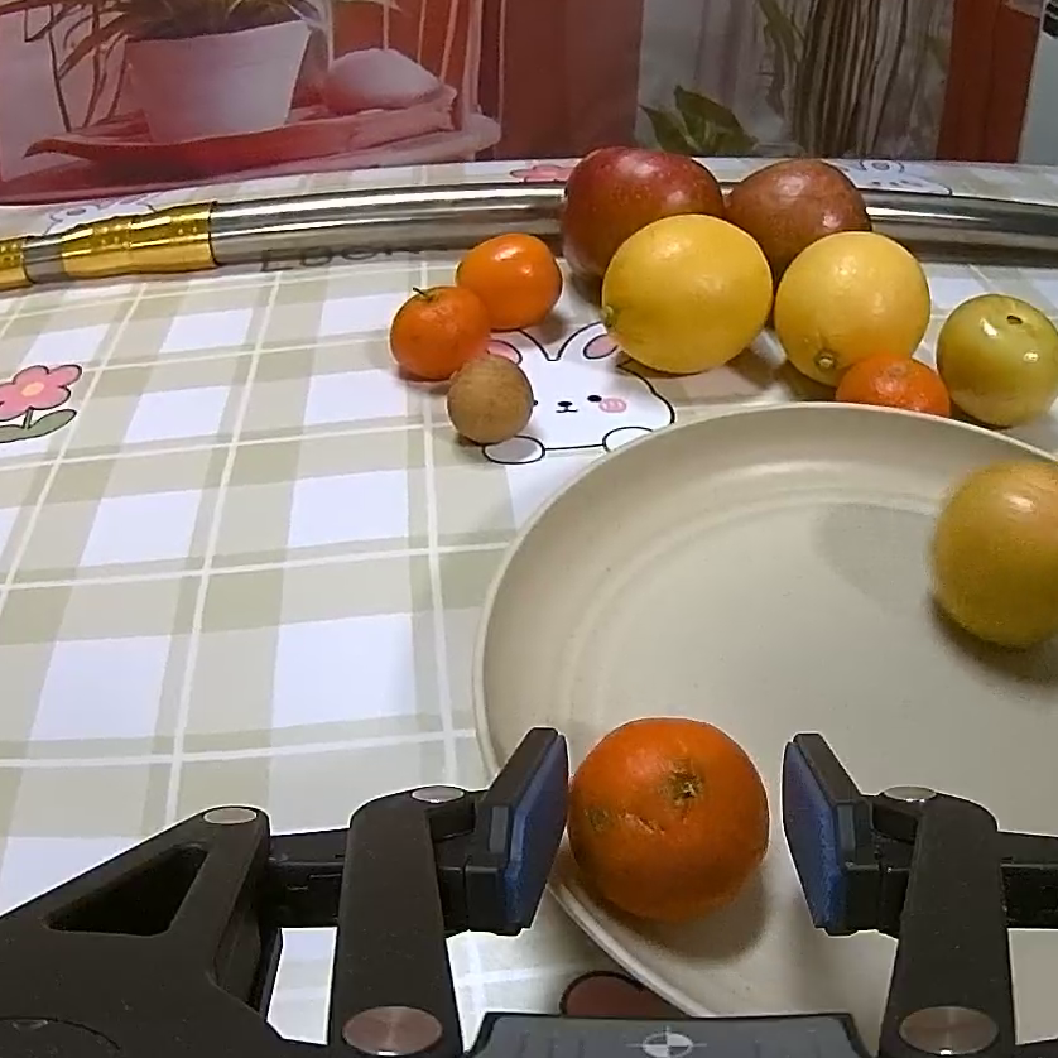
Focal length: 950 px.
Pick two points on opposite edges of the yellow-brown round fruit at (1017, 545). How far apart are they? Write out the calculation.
Physical span ≈ 4.9 cm
Opposite edges: (1017, 461), (1017, 650)
Apparent span = 650 − 461 = 189 px
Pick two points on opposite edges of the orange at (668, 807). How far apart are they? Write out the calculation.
Physical span ≈ 3.6 cm
Opposite edges: (668, 717), (668, 926)
Apparent span = 926 − 717 = 209 px
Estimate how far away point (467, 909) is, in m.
0.098
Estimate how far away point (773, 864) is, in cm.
18.4
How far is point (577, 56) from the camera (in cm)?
67.7
